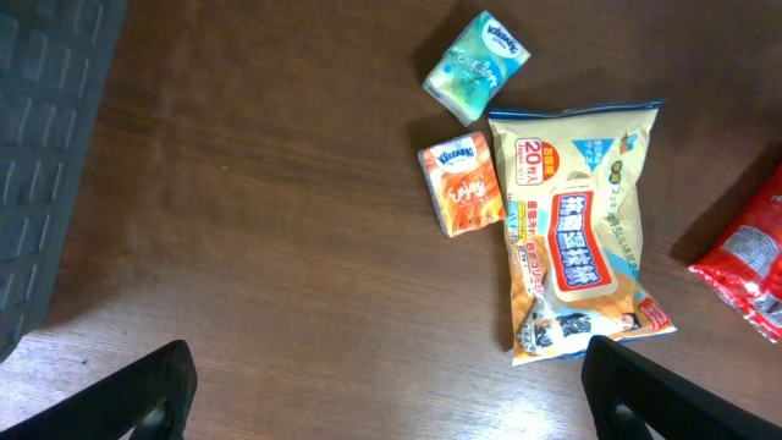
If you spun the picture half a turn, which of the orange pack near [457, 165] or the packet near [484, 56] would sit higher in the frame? The orange pack.
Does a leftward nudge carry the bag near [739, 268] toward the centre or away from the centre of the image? Toward the centre.
